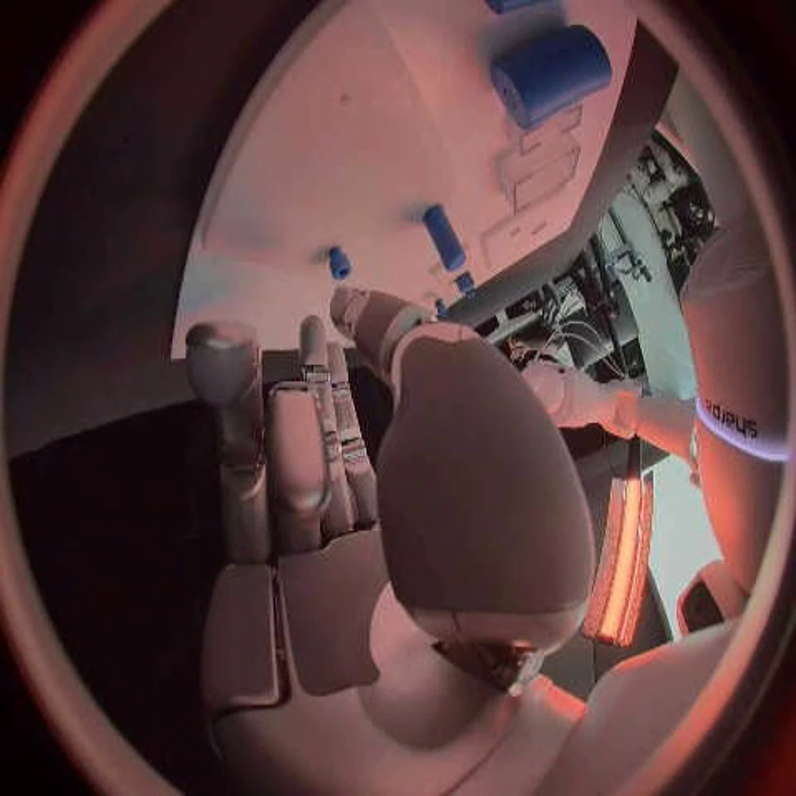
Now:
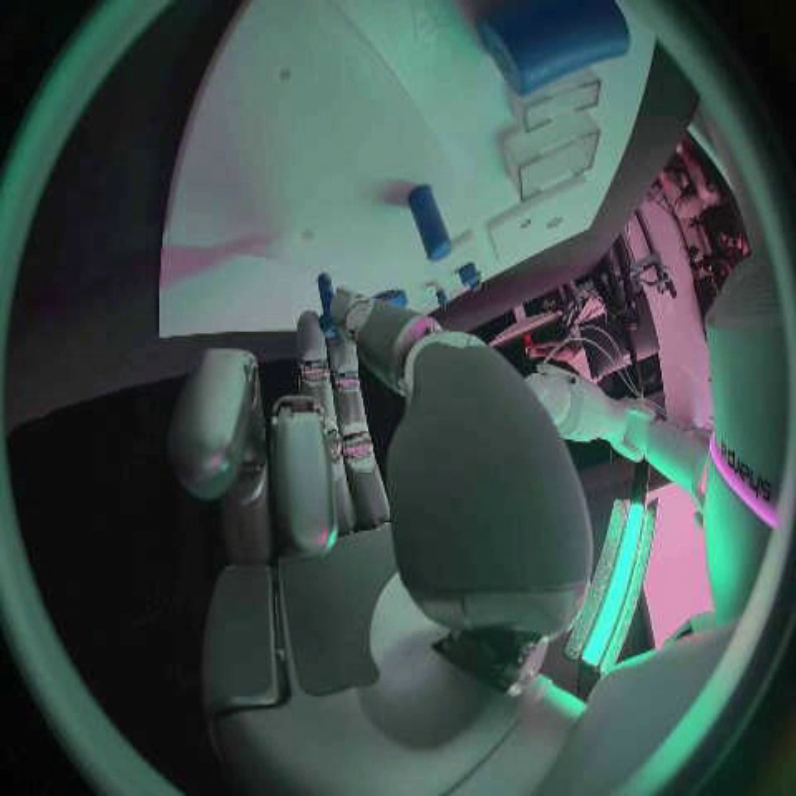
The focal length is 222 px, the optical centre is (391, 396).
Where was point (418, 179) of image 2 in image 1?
[431, 200]
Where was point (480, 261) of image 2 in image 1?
[474, 269]
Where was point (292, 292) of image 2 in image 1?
[305, 311]
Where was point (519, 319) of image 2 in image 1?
[502, 323]
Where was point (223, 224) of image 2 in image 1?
[252, 239]
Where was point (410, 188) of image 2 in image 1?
[424, 208]
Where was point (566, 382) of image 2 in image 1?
[556, 372]
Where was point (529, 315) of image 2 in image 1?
[511, 318]
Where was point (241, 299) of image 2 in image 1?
[255, 320]
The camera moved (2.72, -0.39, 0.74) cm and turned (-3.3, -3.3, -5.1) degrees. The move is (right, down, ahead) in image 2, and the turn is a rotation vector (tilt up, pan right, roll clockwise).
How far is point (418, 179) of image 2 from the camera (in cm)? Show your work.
In image 1: (431, 200)
Lens distortion: too large to triangulate
Depth by eye ≈ 11.7 cm
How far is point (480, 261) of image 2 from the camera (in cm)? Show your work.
In image 1: (474, 269)
Lens distortion: too large to triangulate
Depth by eye ≈ 25.5 cm
